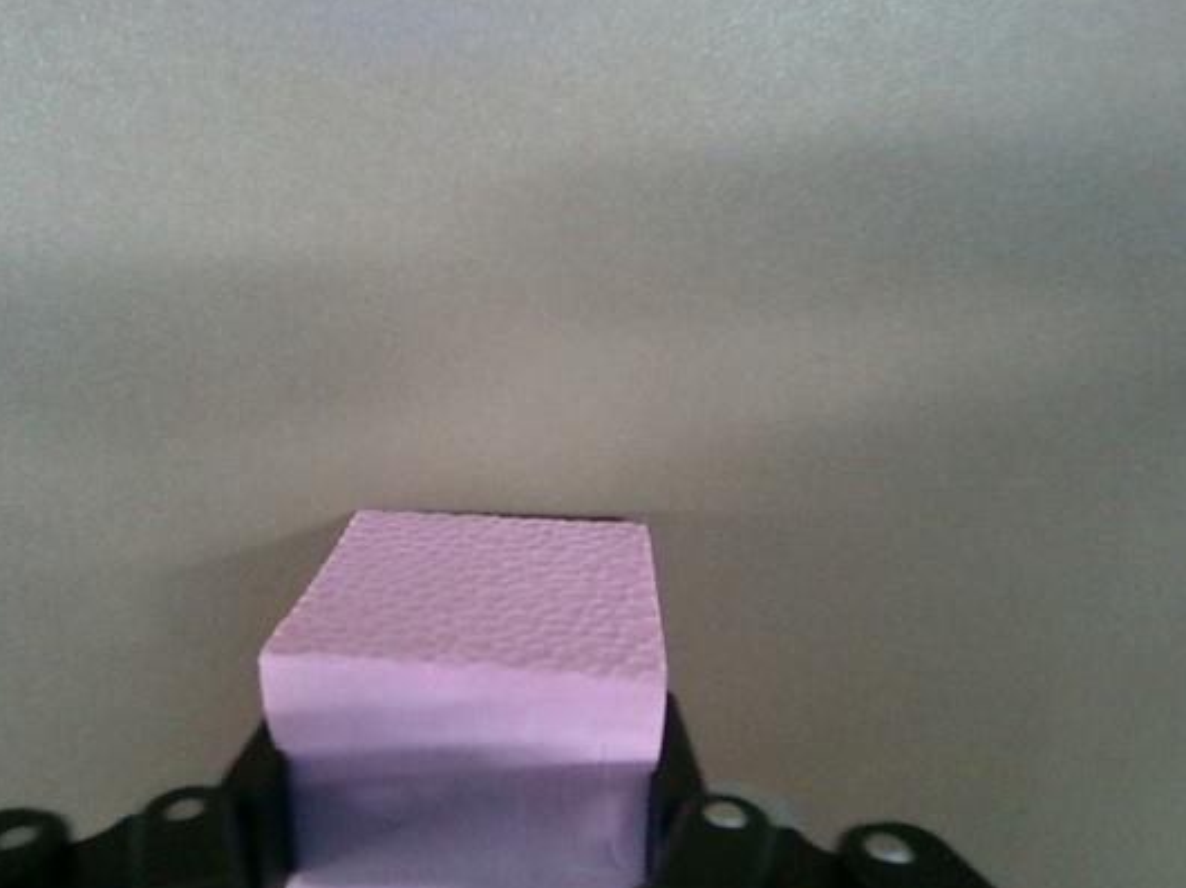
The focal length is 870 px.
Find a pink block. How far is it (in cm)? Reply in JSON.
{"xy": [464, 676], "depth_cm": 12.5}
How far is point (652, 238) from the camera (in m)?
0.161
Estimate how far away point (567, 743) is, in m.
0.126
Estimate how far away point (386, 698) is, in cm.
12.6
